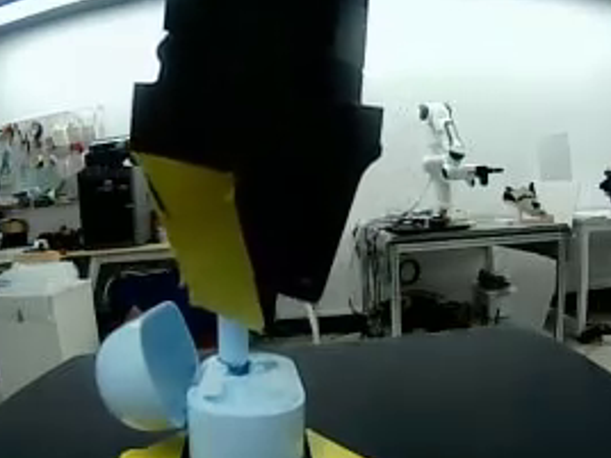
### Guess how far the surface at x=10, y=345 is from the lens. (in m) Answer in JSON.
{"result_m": 1.94}

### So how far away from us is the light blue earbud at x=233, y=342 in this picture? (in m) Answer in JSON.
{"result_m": 0.12}

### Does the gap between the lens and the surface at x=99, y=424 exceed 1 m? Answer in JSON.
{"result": false}

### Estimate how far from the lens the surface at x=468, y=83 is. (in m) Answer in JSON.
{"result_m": 3.08}

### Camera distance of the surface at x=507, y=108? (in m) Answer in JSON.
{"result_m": 3.07}

